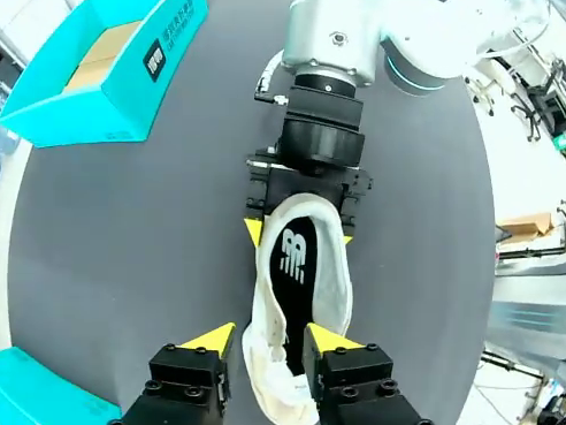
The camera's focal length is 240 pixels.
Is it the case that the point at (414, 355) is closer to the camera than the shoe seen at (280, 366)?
no

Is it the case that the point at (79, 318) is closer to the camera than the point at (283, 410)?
no

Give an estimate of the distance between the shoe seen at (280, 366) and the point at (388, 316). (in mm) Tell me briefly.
Somewhere around 180mm.

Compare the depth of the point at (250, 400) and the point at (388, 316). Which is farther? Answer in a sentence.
The point at (388, 316) is further away.

